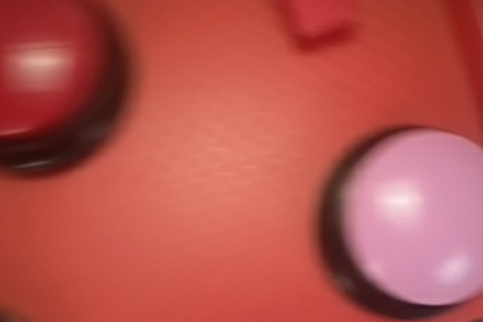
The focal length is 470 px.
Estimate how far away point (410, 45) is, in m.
0.24
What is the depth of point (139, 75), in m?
0.22
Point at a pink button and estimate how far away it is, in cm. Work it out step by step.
Location: (430, 205)
Endpoints: (429, 130), (429, 305)
Span in the image = 305 − 130 = 175 px
Real span ≈ 7.4 cm
Depth = focal length × real span / span in the image = 470 × 7.4 / 175 = 19.9 cm
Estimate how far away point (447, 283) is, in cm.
19.1
